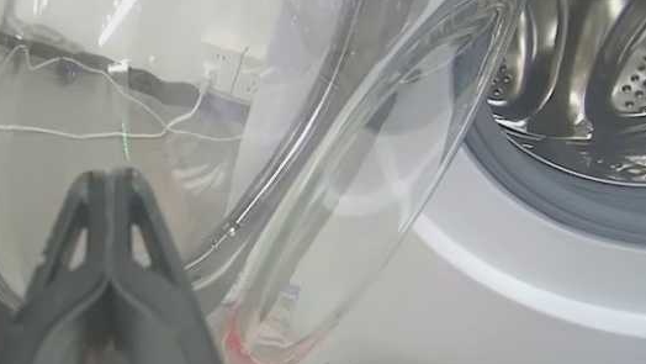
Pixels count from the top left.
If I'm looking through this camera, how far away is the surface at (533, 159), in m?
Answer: 0.589 m, roughly.
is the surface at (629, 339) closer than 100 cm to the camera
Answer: yep
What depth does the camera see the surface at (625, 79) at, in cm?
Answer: 91.1 cm, roughly.
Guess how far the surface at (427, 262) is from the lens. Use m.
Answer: Roughly 0.622 m from the viewpoint.
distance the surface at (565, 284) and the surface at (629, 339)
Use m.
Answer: I'd say 0.067 m.
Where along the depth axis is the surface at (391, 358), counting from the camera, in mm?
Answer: I'd estimate 692 mm.
